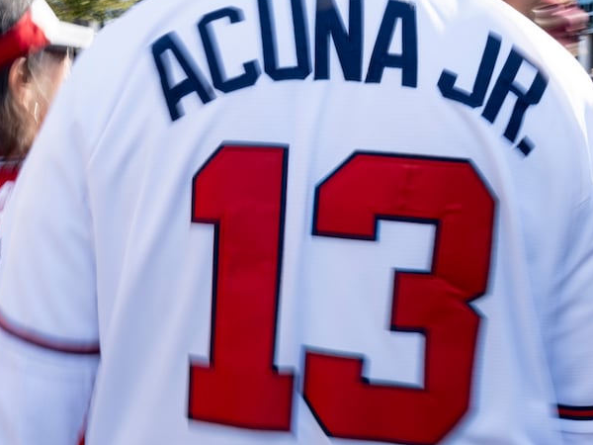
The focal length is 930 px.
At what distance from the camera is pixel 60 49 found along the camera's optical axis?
2.23m

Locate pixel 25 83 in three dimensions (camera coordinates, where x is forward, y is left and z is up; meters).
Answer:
(2.09, 0.63, 0.32)

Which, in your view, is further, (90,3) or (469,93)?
(90,3)

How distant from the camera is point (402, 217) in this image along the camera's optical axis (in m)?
1.04

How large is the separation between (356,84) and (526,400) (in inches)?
16.0

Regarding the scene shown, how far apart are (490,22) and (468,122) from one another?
15 cm

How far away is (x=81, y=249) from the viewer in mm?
1090

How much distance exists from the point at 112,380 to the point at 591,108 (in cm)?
66

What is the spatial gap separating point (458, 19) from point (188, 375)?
1.69ft

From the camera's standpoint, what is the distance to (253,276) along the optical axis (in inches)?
41.0

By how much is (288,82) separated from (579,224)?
0.37 meters

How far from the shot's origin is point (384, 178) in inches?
40.8

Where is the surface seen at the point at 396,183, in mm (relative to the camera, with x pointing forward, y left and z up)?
(1038, -106, 42)

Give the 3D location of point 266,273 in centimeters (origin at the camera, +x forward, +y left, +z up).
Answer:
(104, 4, -6)

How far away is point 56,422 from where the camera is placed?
112 cm

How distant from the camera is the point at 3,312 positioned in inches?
43.7

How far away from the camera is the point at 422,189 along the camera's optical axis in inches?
41.2

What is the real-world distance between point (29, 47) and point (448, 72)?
1.31 metres

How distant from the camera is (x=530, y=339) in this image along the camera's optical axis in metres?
1.10

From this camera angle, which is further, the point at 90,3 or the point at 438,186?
the point at 90,3

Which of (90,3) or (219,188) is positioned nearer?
(219,188)
